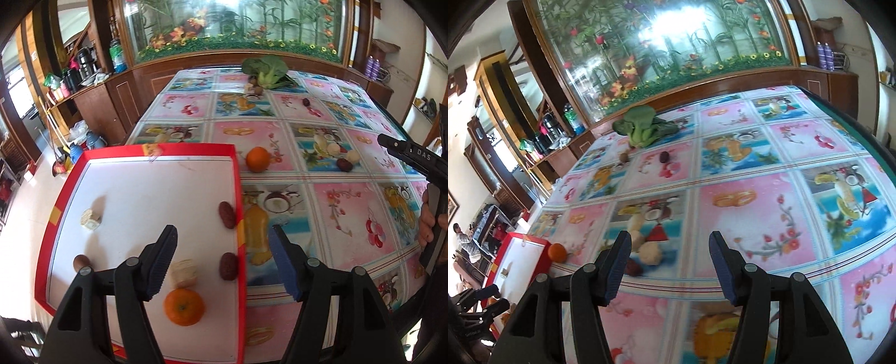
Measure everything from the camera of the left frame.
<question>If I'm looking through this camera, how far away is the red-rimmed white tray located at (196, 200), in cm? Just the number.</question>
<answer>20.2</answer>
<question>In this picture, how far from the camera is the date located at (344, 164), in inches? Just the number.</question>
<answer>8.7</answer>
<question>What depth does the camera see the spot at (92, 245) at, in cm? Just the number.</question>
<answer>15.7</answer>
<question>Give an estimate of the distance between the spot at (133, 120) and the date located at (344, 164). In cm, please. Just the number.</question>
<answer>155.0</answer>
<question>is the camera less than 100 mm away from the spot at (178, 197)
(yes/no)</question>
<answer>no</answer>
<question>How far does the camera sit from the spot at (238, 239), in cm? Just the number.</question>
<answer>16.3</answer>
